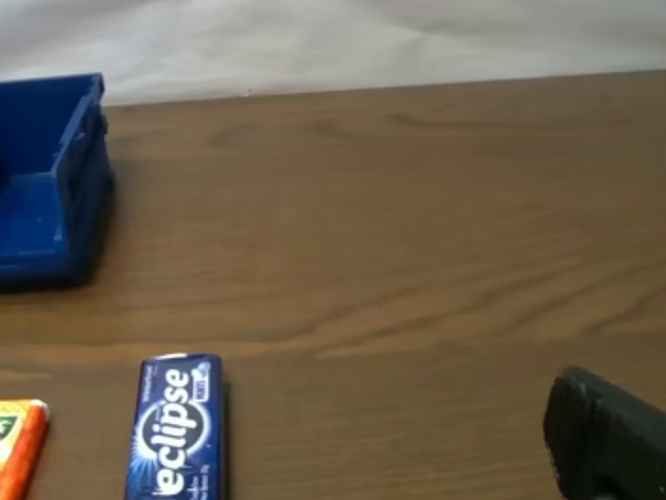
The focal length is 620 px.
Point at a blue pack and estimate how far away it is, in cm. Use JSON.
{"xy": [175, 472], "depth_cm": 24.7}
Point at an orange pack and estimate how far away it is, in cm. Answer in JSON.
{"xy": [2, 423], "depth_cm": 28.0}
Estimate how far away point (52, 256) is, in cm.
35.4
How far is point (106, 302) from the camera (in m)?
0.373
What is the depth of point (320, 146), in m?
0.530
